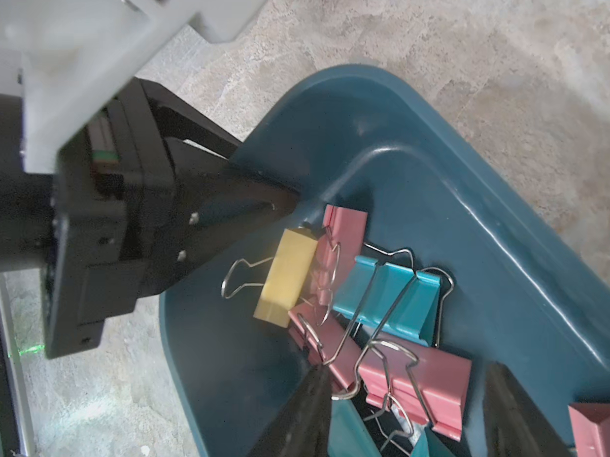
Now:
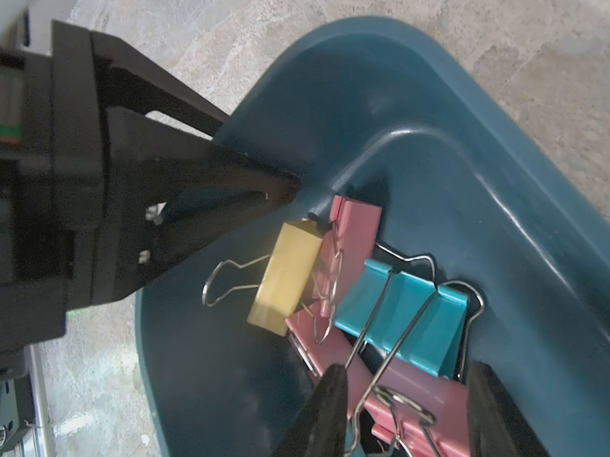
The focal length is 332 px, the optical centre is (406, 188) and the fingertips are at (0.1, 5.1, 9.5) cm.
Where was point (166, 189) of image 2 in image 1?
[205, 200]
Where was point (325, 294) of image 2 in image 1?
[323, 285]
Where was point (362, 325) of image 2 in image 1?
[355, 307]
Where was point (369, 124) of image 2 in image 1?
[355, 145]
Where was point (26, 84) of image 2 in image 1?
[110, 122]
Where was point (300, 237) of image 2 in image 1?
[299, 240]
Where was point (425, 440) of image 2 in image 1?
[413, 393]
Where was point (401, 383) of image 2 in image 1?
[388, 349]
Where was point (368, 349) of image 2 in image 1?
[360, 328]
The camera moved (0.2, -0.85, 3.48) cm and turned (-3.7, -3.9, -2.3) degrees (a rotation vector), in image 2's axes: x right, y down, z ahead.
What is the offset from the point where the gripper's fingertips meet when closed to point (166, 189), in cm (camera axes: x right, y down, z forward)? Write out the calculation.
Same point in image 1: (205, 200)
Lens distortion: small
With the camera's turn undone = (205, 200) rotated by (3.7, 3.9, 2.3) degrees = (235, 171)
Disparity in x = 235 − 166 = 69 px
Pixels from centre = 235 − 406 = -171 px
Depth = (focal length × move right − pixels from centre × move ahead) ÷ disparity = (332 × 0.2 − (-171) × 3.48) ÷ 69 = (66.4 − (-595.08)) ÷ 69 = 661.48 ÷ 69 = 9.6 cm
Right of the camera = (x − centre x) × depth ÷ focal length = (166 − 406) × 9.6 ÷ 332 = -6.9 cm
Down from the camera = (y − centre y) × depth ÷ focal length = (189 − 188) × 9.6 ÷ 332 = 0.0 cm
Offset = (right, down, depth) − fingertips = (-6.9, 0.0, 9.6) − (0.1, 5.1, 9.5) = (-7.0, -5.1, 0.1) cm
Between the fingers? no
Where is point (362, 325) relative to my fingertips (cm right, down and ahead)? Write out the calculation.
Same point in image 1: (355, 307)
Lens distortion: small
With the camera's turn undone = (355, 307) rotated by (3.7, 3.9, 2.3) degrees = (375, 281)
Disparity in y = 281 − 325 = -44 px
Pixels from centre = 281 − 188 = 93 px
Depth = (focal length × move down − pixels from centre × move ahead) ÷ disparity = (332 × (-0.85) − 93 × 3.48) ÷ (-44) = (-282.2 − 323.64) ÷ (-44) = -605.84 ÷ (-44) = 13.8 cm
Right of the camera ≈ -1.8 cm
Down from the camera ≈ 5.3 cm
Offset = (right, down, depth) − fingertips = (-1.8, 5.3, 13.8) − (0.1, 5.1, 9.5) = (-1.9, 0.2, 4.3) cm
Between the fingers? no
